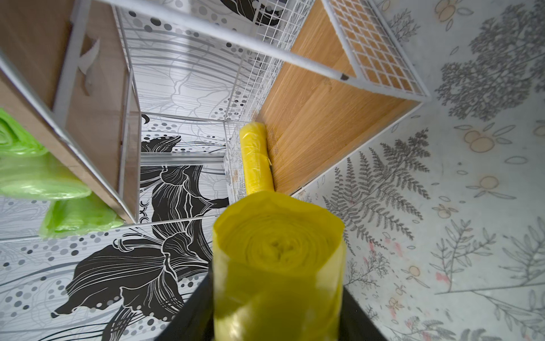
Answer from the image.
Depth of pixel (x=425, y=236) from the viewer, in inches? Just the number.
6.3
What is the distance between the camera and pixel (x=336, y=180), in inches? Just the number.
9.6
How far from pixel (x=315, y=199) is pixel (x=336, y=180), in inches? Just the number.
1.9
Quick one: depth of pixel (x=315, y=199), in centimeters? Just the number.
28.0
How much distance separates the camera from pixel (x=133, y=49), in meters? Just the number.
0.384
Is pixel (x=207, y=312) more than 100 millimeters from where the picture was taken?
no
